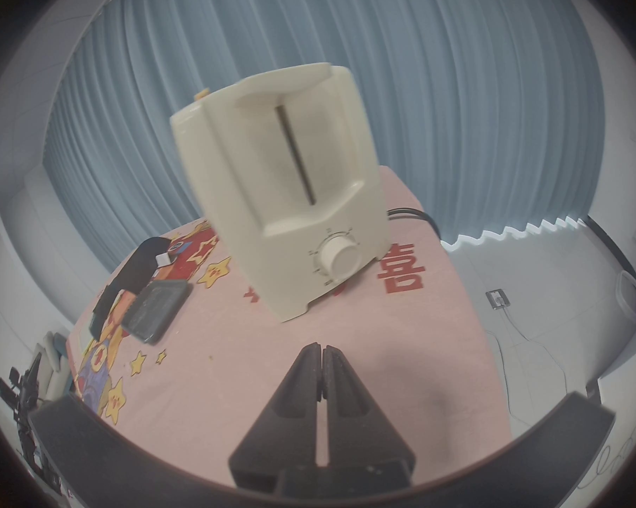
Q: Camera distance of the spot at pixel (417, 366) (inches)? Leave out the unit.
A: 3.7
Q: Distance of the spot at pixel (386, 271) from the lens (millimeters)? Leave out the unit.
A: 158
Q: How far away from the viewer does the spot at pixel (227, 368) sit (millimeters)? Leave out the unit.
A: 131
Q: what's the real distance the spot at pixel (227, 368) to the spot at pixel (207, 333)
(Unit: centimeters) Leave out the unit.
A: 5.4
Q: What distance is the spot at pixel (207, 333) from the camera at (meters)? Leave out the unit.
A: 0.166
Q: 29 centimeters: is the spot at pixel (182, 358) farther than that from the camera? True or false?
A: False
